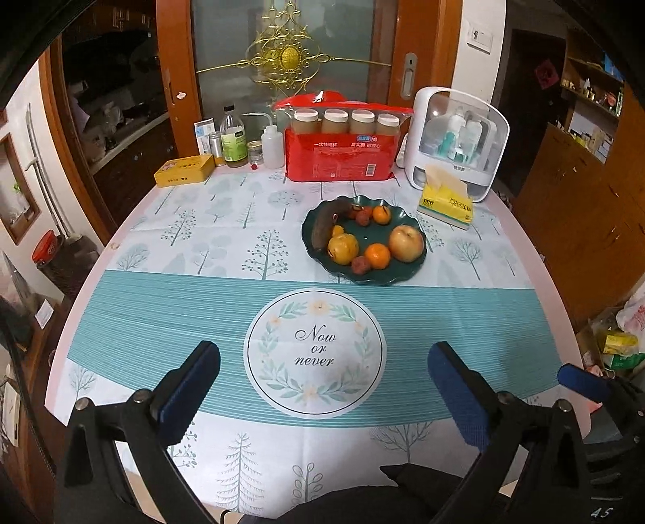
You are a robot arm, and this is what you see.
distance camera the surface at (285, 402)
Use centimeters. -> 29.1
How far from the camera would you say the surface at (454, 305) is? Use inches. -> 15.5
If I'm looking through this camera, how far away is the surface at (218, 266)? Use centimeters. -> 43.4
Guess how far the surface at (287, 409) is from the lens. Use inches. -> 11.2
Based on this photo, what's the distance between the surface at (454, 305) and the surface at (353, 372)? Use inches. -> 8.7
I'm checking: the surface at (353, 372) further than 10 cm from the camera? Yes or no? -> yes
